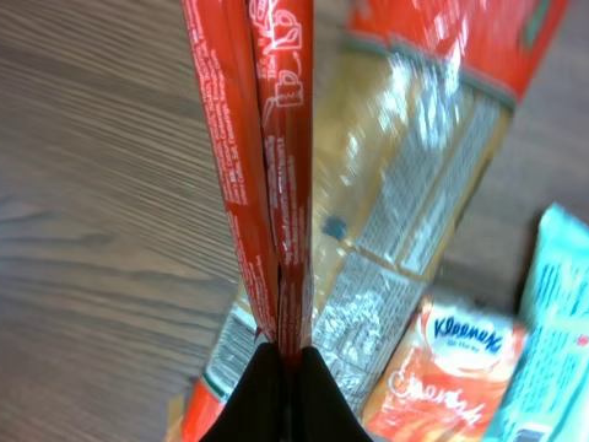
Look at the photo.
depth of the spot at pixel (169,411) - 228 mm
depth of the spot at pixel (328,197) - 176 mm
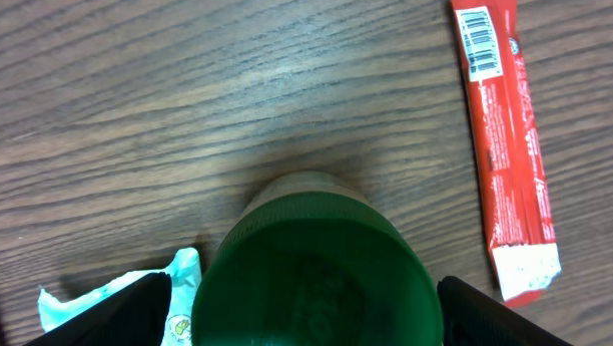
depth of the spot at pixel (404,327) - 87 mm
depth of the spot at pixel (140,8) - 151 mm
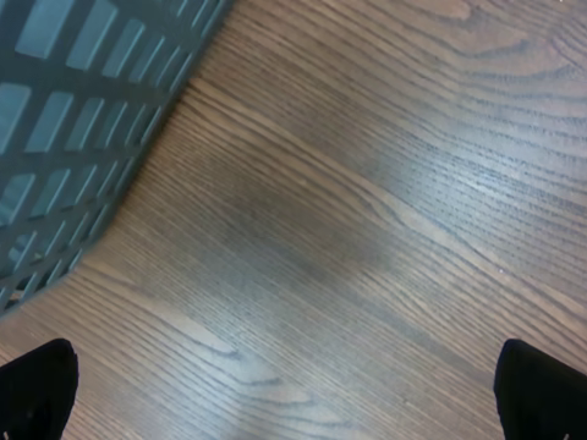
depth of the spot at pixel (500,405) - 88 mm
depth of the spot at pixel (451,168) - 265 mm
